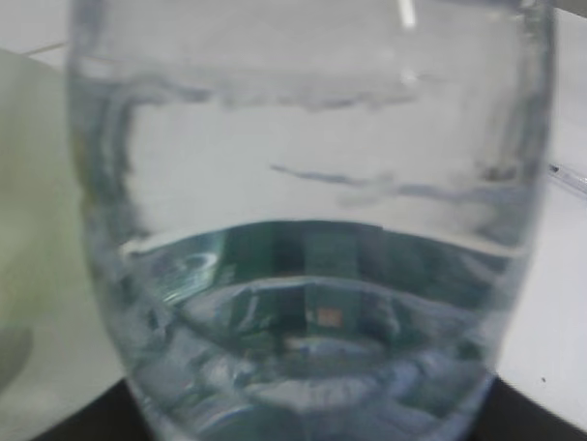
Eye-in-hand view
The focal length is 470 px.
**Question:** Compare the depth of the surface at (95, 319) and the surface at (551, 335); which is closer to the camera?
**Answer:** The surface at (95, 319)

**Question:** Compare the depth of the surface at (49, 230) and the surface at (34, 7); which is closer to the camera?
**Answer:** The surface at (49, 230)

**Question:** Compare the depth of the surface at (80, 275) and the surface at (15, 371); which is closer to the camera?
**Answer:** The surface at (15, 371)

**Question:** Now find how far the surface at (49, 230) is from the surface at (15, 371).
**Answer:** About 6.7 centimetres

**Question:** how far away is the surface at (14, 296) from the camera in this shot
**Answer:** About 18.4 centimetres

